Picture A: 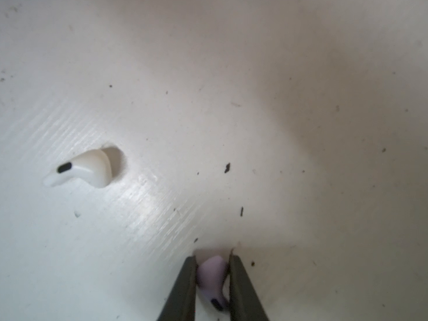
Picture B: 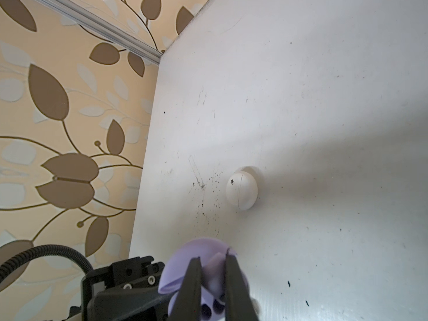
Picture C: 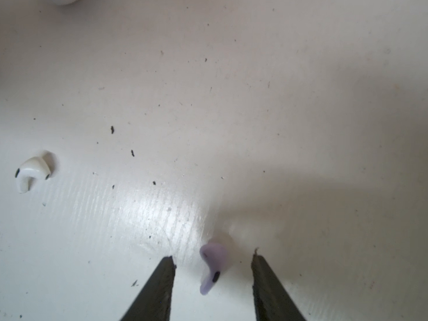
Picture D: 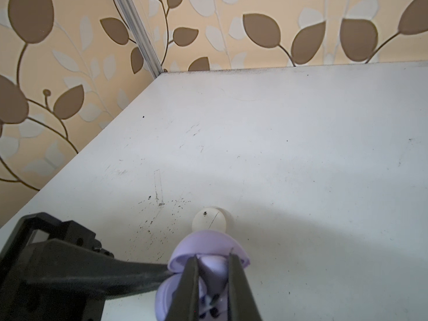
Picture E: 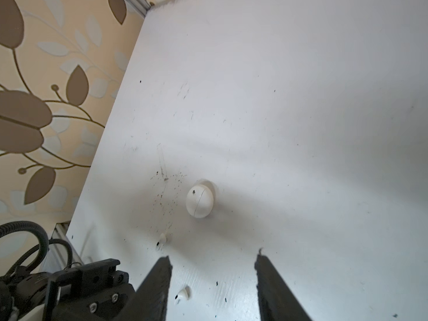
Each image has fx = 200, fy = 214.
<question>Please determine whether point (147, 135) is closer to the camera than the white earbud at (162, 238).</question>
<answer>no</answer>
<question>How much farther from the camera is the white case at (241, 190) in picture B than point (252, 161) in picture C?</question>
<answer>139mm</answer>
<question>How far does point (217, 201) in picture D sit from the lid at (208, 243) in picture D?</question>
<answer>about 213mm</answer>
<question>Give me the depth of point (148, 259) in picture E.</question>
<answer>about 368mm</answer>
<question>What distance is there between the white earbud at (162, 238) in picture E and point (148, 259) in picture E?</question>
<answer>about 55mm</answer>
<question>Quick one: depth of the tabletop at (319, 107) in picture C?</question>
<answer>about 113mm</answer>
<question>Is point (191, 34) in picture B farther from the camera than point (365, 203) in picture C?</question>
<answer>yes</answer>
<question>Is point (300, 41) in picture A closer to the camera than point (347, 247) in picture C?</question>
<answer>yes</answer>
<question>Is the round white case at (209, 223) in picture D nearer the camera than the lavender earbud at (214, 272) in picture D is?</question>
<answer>no</answer>
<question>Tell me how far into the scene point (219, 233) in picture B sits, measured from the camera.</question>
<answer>about 305mm</answer>
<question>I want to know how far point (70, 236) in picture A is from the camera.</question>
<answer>about 93mm</answer>
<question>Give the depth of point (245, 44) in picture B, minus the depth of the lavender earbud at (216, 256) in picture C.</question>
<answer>226mm</answer>
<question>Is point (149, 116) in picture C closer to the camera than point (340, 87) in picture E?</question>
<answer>yes</answer>
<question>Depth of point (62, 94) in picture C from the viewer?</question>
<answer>about 138mm</answer>
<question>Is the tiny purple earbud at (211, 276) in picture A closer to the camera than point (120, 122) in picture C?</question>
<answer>yes</answer>
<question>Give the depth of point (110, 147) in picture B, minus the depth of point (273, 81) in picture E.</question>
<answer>340mm</answer>
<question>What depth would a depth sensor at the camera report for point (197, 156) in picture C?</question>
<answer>about 124mm</answer>
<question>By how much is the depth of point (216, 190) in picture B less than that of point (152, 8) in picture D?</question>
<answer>283mm</answer>
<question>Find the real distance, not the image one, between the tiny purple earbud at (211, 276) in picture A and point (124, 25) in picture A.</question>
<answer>about 115mm</answer>
